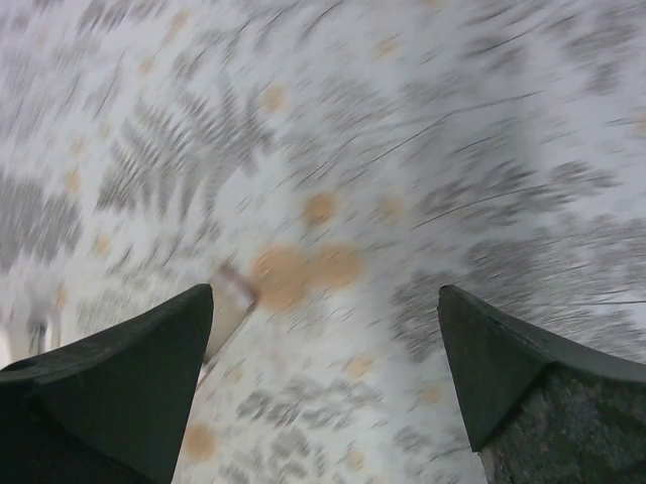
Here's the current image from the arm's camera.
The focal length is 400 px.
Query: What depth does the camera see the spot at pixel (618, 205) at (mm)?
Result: 211 mm
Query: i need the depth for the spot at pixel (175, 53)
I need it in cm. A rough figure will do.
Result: 28 cm
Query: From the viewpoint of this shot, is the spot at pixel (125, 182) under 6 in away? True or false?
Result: False
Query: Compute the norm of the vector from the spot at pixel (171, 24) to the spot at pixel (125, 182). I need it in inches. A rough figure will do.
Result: 5 in
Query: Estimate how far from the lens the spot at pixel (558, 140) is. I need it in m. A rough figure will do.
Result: 0.22 m
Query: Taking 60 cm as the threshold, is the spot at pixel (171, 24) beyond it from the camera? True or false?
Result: False
